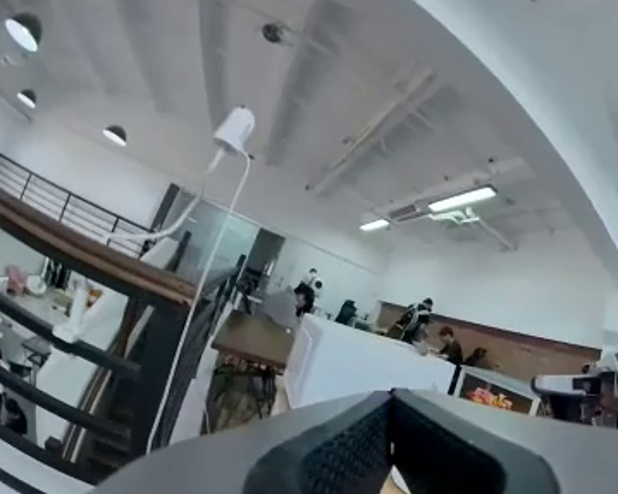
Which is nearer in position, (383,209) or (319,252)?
(383,209)

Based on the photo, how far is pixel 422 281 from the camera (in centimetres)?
523.4

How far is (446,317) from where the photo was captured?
420.6 centimetres

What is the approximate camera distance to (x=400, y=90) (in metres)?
2.576

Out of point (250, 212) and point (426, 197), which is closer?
point (426, 197)

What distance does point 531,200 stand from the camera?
2.647 metres

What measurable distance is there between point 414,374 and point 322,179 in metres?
5.353

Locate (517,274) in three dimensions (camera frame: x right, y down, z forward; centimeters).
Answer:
(313.0, 40.8, 311.7)

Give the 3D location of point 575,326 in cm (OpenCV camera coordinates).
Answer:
(316.5, 97.6, 200.6)

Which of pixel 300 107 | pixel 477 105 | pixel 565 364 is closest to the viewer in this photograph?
pixel 477 105

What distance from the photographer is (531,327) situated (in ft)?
8.540

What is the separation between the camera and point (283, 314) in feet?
7.734

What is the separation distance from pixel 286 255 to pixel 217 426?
17.089 ft

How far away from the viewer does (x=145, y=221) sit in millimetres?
5975

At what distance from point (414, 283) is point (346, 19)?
16.443ft

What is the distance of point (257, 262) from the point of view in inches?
283.12

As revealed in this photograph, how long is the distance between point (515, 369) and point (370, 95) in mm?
4228

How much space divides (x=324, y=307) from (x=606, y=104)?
21.198ft

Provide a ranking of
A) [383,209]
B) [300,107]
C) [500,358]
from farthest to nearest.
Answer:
[383,209] → [300,107] → [500,358]

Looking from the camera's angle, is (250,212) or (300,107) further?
(250,212)

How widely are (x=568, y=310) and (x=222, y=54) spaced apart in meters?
6.142

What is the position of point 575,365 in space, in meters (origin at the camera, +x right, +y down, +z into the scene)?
(3.049, 1.440, 1.846)

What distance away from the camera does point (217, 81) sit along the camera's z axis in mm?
4424
